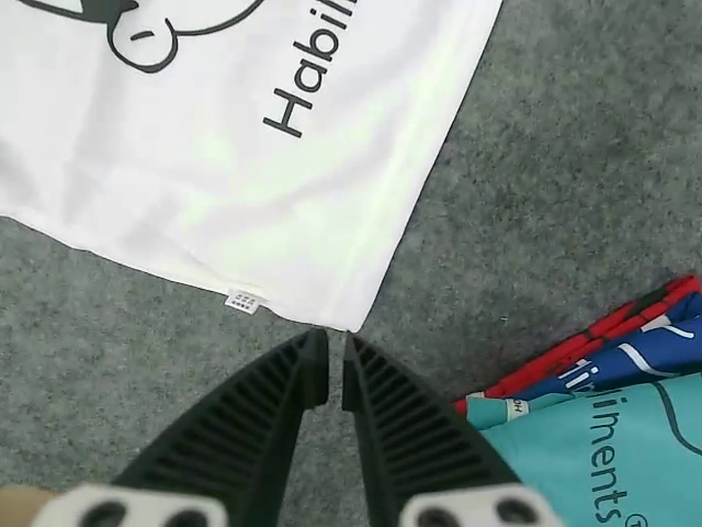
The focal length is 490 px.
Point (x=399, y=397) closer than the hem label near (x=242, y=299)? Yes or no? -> Yes.
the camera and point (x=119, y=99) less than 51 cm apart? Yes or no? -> Yes.
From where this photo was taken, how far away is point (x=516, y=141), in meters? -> It's about 0.243 m away.
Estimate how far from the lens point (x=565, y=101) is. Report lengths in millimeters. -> 241 mm from the camera.
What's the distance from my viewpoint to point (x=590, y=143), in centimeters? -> About 24.8 cm.
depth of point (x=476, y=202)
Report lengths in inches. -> It's roughly 9.8 in from the lens.
